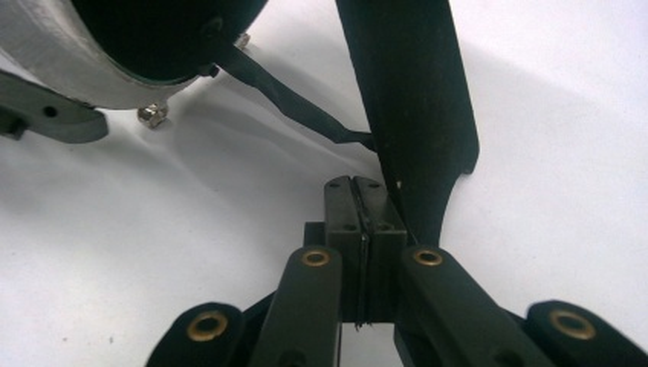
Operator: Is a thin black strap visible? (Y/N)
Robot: Y.
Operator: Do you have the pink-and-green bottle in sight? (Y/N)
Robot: N.
